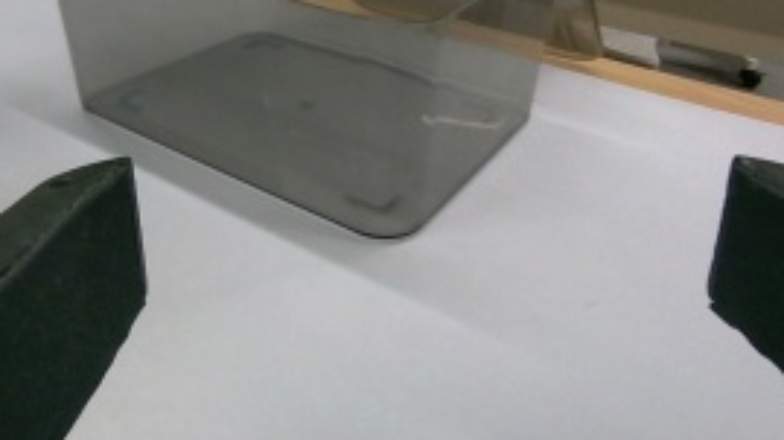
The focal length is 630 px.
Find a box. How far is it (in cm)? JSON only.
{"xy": [307, 39], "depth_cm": 24.3}
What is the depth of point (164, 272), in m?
0.251
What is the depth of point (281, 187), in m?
0.290
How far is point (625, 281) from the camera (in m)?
0.258
